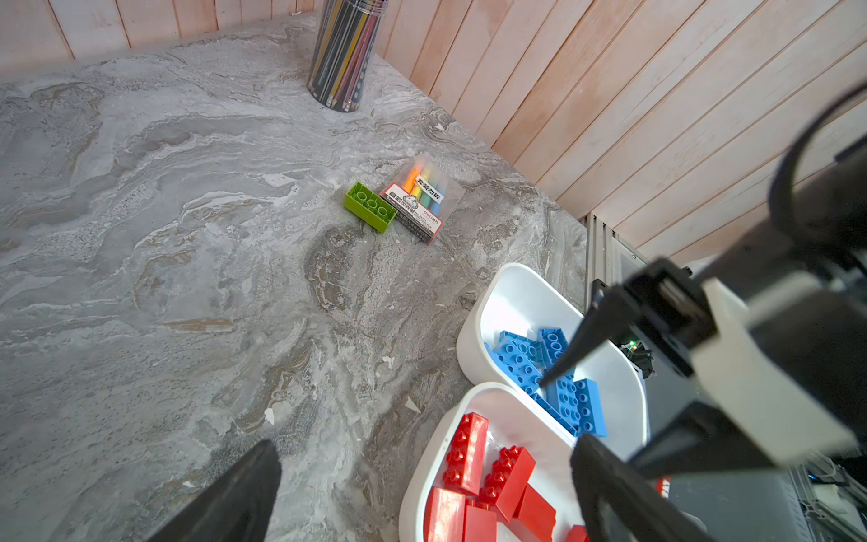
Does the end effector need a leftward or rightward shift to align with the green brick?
From what I can see, left.

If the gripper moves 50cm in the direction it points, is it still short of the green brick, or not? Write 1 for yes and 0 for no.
0

